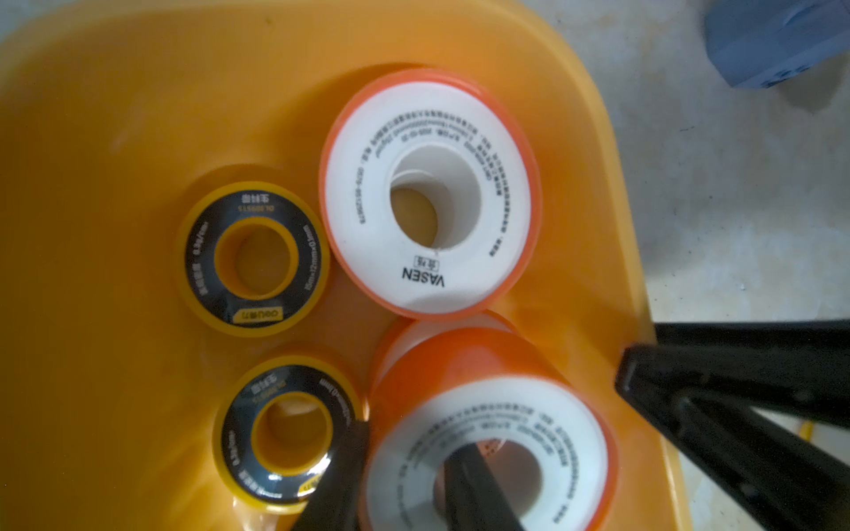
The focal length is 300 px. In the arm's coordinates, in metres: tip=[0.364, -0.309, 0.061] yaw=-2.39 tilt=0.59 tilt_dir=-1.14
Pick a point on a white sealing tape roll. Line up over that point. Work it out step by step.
White sealing tape roll: pixel (423, 135)
Where the gripper would land: (412, 434)
Offset right in the picture ~ 0.002 m
Offset up in the picture ~ 0.087 m
Picture right, in the arm's axes = (cos(yaw), sin(yaw)) = (cos(-2.39), sin(-2.39)) = (-0.731, -0.683)
Picture up, in the arm's axes = (-sin(yaw), cos(yaw)) = (0.683, -0.731)
Move = offset right * picture right + offset up * picture up = 0.002 * (-0.731, -0.683) + 0.087 * (0.683, -0.731) = (0.058, -0.065) m
Target = tip + move = (0.364, -0.309) + (0.058, -0.065) = (0.422, -0.374) m
Length of the move = sqrt(0.058**2 + (-0.065)**2) = 0.087 m
Lined up before moving (within 0.02 m)? 0.087 >= 0.02, so no
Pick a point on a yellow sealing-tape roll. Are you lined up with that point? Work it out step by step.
Yellow sealing-tape roll: pixel (249, 297)
Where the gripper would land: (412, 434)
Offset right in the picture ~ -0.056 m
Offset up in the picture ~ 0.041 m
Picture right, in the arm's axes = (cos(yaw), sin(yaw)) = (cos(-2.39), sin(-2.39)) = (-0.731, -0.683)
Picture up, in the arm's axes = (-sin(yaw), cos(yaw)) = (0.683, -0.731)
Move = offset right * picture right + offset up * picture up = -0.056 * (-0.731, -0.683) + 0.041 * (0.683, -0.731) = (0.069, 0.008) m
Target = tip + move = (0.364, -0.309) + (0.069, 0.008) = (0.433, -0.301) m
Length of the move = sqrt(0.069**2 + 0.008**2) = 0.069 m
Lined up (within 0.02 m)? 0.069 >= 0.02, so no
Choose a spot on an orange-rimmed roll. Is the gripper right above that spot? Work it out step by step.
Orange-rimmed roll: pixel (473, 388)
Where the gripper would land: (412, 434)
Offset right in the picture ~ 0.008 m
Offset up in the picture ~ 0.021 m
Picture right, in the arm's axes = (cos(yaw), sin(yaw)) = (cos(-2.39), sin(-2.39)) = (-0.731, -0.683)
Picture up, in the arm's axes = (-sin(yaw), cos(yaw)) = (0.683, -0.731)
Move = offset right * picture right + offset up * picture up = 0.008 * (-0.731, -0.683) + 0.021 * (0.683, -0.731) = (0.008, -0.021) m
Target = tip + move = (0.364, -0.309) + (0.008, -0.021) = (0.372, -0.330) m
Length of the move = sqrt(0.008**2 + (-0.021)**2) = 0.022 m
Lined up (within 0.02 m)? 0.022 >= 0.02, so no
